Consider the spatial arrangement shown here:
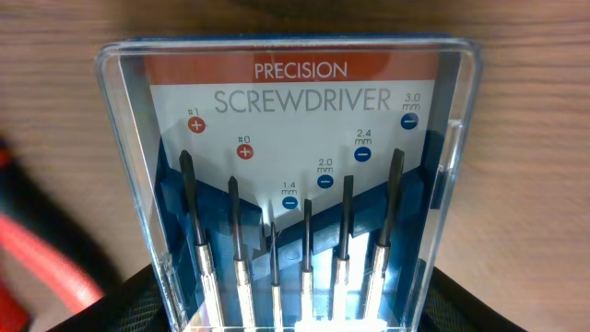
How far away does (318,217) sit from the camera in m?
0.081

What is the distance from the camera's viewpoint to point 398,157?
0.247 ft

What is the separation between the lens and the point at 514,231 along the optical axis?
105mm

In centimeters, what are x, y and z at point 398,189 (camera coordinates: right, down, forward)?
(2.6, 0.6, 7.8)

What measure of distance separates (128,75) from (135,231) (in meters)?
0.059

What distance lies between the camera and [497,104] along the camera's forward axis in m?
0.086

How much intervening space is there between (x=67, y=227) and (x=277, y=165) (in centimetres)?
8.1

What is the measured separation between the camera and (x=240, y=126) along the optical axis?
0.236ft

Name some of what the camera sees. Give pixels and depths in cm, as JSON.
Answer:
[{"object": "screwdriver case", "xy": [295, 138], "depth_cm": 7.3}]

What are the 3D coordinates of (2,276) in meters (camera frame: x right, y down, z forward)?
(-0.112, 0.042, 0.113)

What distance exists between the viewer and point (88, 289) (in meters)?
0.101

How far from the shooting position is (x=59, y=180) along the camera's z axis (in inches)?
3.79

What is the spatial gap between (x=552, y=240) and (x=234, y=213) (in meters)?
0.113

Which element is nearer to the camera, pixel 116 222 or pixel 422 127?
pixel 422 127

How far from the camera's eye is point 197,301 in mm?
89

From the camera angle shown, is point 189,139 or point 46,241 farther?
point 46,241

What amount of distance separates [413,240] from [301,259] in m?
0.032
